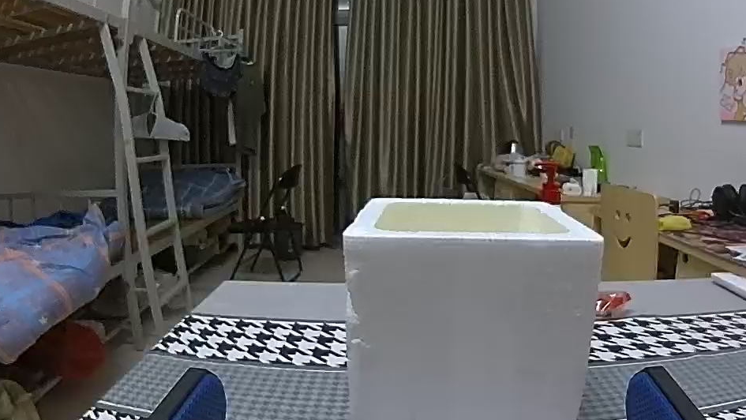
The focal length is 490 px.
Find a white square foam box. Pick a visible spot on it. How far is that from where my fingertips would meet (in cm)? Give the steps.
Where the fingertips would meet: at (423, 356), depth ≈ 13.1 cm
White square foam box: at (470, 308), depth ≈ 31.3 cm
Forward = object depth - fingertip depth = 31.3 - 13.1 = 18.2 cm
Right of the fingertips ≈ 3.0 cm
Down from the fingertips ≈ 1.7 cm
Straight-line distance = √(forward² + right² + down²) = √(18.2² + 3.0² + 1.7²) = 18.5 cm
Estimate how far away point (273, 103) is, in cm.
383.7
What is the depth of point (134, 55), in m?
2.12
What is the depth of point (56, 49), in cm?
181.2
